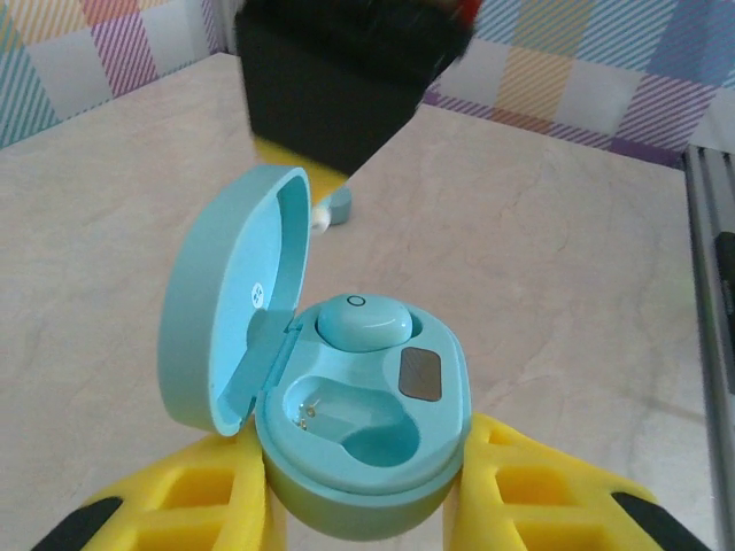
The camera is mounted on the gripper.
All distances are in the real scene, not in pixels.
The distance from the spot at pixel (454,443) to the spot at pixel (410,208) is 39.6cm.
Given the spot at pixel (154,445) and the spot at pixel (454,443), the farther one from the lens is the spot at pixel (154,445).
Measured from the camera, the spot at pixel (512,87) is 65.3cm away.
